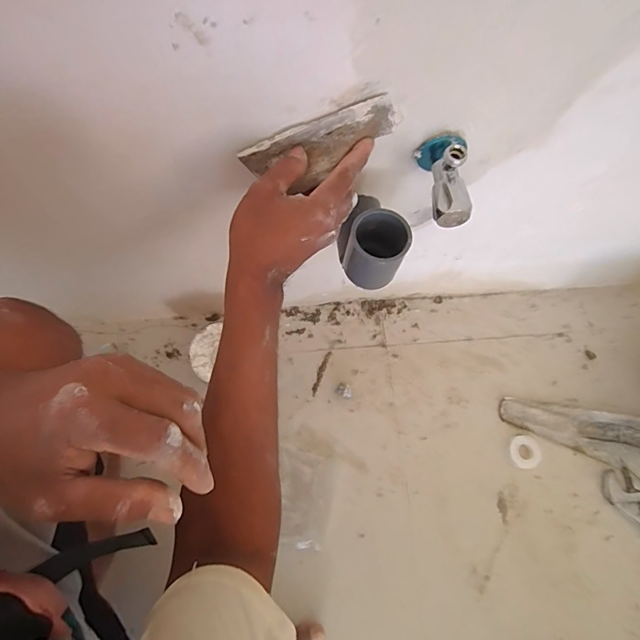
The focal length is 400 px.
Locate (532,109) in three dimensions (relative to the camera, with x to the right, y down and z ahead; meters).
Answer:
(0.188, -0.186, 0.355)

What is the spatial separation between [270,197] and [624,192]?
0.453m

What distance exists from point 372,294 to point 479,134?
1.292ft

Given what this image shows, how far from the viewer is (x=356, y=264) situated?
399 mm

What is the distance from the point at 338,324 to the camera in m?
0.743

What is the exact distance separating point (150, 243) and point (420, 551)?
59.7cm

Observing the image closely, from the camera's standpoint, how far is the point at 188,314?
72.2 centimetres

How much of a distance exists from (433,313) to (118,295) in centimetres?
54.1

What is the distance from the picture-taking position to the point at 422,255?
1.970 feet

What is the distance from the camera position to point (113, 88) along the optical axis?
290mm

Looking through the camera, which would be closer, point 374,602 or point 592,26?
point 592,26

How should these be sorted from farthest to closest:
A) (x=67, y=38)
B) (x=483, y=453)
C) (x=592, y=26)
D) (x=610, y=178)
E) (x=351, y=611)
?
(x=483, y=453) → (x=351, y=611) → (x=610, y=178) → (x=592, y=26) → (x=67, y=38)

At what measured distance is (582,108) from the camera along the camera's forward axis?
14.10 inches

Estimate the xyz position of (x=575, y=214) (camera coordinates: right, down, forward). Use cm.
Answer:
(34.0, -14.1, 53.4)

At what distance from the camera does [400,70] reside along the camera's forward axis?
308mm

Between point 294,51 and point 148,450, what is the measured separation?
27.9cm

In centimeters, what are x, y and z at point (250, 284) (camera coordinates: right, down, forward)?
(-5.6, -2.9, 32.3)

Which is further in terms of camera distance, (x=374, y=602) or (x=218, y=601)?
(x=374, y=602)

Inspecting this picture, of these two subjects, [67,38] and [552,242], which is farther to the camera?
[552,242]

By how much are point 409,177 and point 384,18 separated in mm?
167

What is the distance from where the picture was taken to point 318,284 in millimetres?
680

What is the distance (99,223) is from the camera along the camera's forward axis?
0.458 m

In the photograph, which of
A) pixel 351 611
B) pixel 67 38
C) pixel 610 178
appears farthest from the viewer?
pixel 351 611
